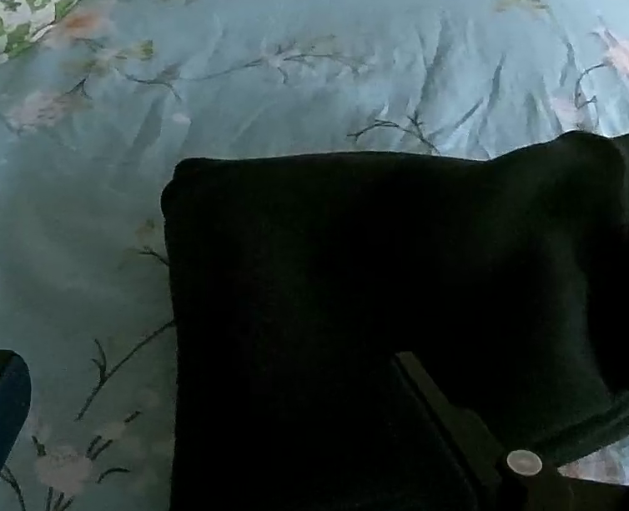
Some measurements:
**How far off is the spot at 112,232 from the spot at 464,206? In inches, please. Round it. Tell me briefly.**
Around 7 inches, point to point.

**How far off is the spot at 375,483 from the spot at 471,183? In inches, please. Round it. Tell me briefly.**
Around 5 inches, point to point.

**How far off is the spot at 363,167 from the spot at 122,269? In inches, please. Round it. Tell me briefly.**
Around 5 inches, point to point.

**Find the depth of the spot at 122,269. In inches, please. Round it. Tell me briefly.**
Looks like 10 inches.

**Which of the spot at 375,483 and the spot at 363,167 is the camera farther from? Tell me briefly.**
The spot at 363,167, I'd say.

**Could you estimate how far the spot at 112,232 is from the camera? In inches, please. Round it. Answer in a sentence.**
It's about 11 inches away.

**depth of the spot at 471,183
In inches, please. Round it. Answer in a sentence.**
I'd say 8 inches.

